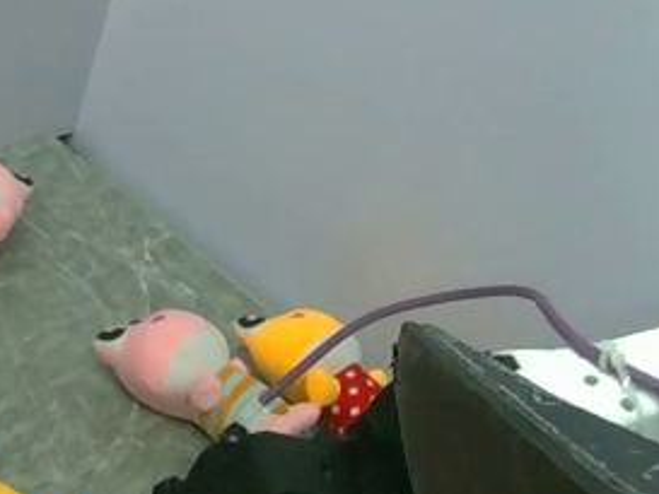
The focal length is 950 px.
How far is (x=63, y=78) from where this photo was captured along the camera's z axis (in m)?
1.115

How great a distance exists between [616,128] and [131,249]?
51.1 cm

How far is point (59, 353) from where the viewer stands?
34.45 inches

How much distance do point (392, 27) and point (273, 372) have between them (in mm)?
351

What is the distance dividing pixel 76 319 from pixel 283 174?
0.283 meters

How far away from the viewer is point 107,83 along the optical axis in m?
1.145

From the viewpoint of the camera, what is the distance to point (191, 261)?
1074 mm

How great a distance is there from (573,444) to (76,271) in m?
0.924

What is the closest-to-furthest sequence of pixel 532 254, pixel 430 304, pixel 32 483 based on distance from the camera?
pixel 32 483
pixel 532 254
pixel 430 304

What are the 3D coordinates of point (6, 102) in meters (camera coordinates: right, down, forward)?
(-0.376, -0.169, 1.057)

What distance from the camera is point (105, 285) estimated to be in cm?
97.7

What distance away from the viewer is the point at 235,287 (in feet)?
3.501

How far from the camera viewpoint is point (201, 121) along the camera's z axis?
1.087 metres

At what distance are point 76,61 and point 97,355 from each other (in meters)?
0.410

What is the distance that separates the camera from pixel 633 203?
0.867 m

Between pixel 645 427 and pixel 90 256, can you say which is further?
pixel 90 256

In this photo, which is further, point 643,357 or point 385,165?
point 385,165

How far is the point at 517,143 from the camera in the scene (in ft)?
2.960

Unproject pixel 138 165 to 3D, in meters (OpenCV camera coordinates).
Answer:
(-0.238, -0.102, 1.159)

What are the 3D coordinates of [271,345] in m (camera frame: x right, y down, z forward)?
(-0.057, 0.095, 0.913)

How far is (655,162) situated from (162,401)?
465 mm

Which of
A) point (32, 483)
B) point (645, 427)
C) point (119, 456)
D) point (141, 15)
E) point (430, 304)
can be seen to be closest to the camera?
point (645, 427)
